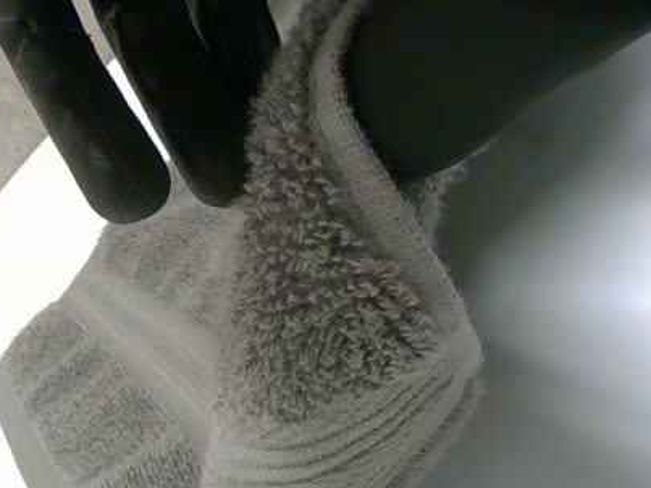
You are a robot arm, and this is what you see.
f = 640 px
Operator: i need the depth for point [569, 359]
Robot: 0.24 m
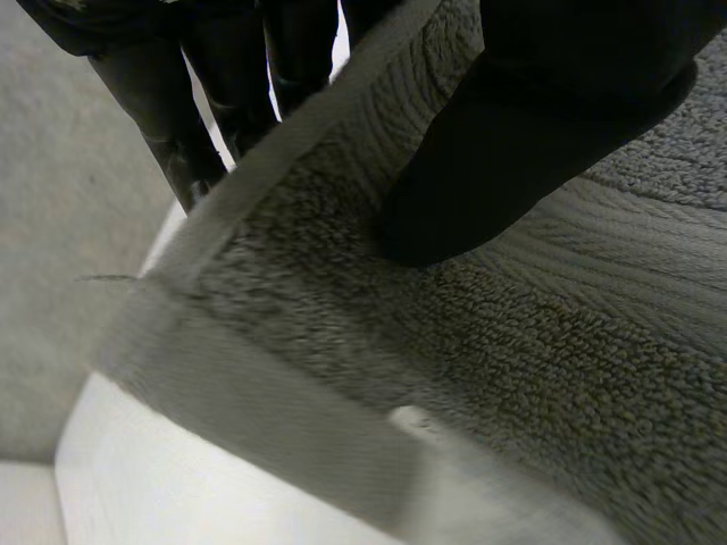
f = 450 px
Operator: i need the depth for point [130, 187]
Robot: 0.59 m
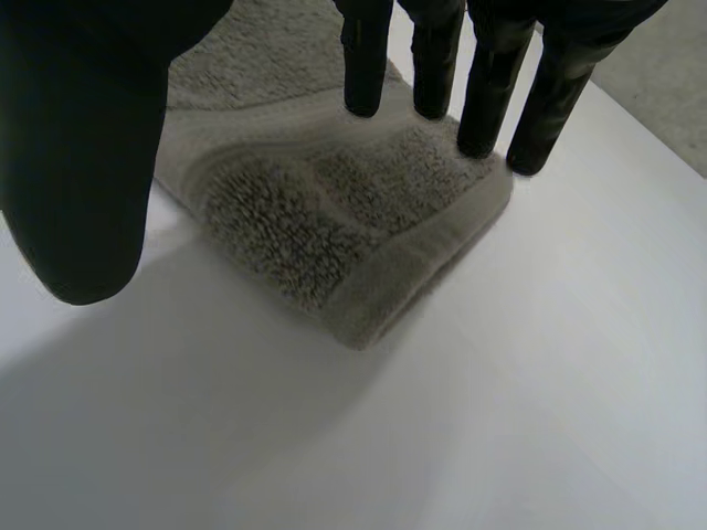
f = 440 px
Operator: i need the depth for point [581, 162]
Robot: 0.41 m
